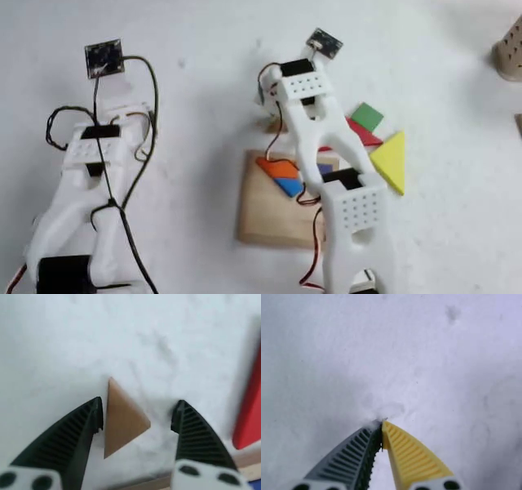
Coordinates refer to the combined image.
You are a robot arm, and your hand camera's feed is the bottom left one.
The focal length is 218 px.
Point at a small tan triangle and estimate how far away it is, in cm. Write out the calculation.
Location: (122, 420)
Edges: (106, 417), (149, 420)
Apparent size = sqrt((149 - 106)**2 + (420 - 417)**2) = 43 px
Actual size ~ 2.7 cm
Depth = focal length * actual size / apparent size = 218 * 2.7 / 43 = 13.7 cm
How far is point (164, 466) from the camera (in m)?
0.14
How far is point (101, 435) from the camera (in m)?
0.14
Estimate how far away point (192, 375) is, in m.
0.12
